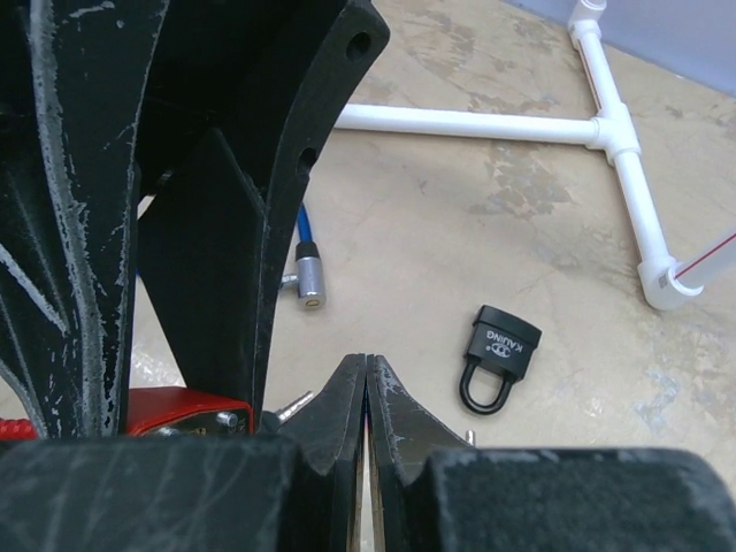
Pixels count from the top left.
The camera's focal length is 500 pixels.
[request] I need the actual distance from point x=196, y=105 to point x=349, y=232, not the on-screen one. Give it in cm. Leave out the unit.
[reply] 35.9
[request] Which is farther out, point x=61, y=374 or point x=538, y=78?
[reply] point x=538, y=78
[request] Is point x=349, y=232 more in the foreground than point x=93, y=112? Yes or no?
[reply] No.
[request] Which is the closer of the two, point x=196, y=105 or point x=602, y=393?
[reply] point x=196, y=105
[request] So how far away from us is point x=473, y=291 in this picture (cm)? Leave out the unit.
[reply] 46.8
